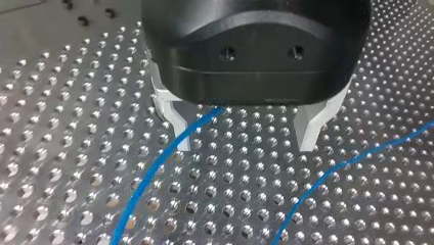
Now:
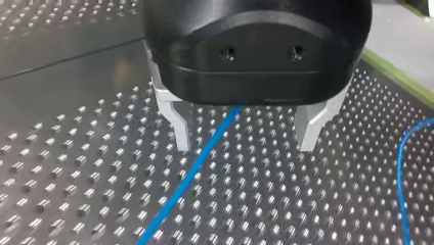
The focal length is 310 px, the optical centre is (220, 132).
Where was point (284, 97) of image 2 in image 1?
on the gripper
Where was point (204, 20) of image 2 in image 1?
moved
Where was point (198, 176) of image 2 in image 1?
hidden
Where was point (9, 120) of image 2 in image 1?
[132, 13]
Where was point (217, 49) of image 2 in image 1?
on the gripper
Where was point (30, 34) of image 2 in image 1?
out of view
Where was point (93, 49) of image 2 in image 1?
out of view
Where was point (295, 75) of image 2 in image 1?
on the gripper
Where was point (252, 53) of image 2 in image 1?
on the gripper
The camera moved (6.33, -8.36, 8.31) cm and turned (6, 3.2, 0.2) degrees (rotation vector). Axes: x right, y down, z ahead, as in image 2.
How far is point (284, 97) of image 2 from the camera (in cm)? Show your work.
Same point in image 1: it moves with the camera, so can't triangulate
Depth ≈ 9.2 cm
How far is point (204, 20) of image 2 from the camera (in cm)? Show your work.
Same point in image 1: it moved, so can't triangulate
Depth ≈ 7.4 cm
